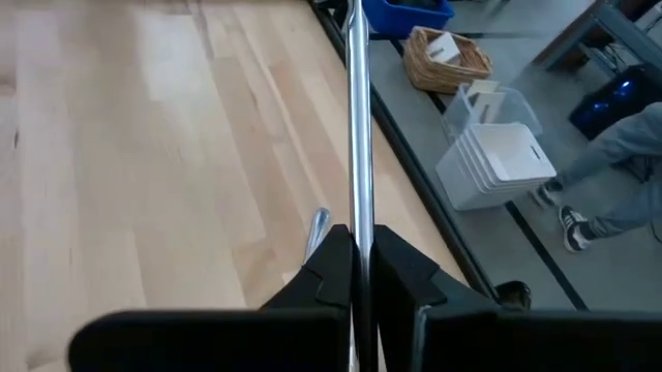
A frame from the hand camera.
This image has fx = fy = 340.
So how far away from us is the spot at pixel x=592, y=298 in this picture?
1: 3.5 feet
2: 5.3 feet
2: 5.3 feet
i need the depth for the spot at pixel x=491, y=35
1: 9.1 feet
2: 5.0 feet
1: 9.1 feet
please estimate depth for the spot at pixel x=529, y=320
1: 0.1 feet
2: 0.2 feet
1: 0.1 feet
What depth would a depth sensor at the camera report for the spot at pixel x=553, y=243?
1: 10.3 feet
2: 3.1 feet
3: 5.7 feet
3: 5.7 feet
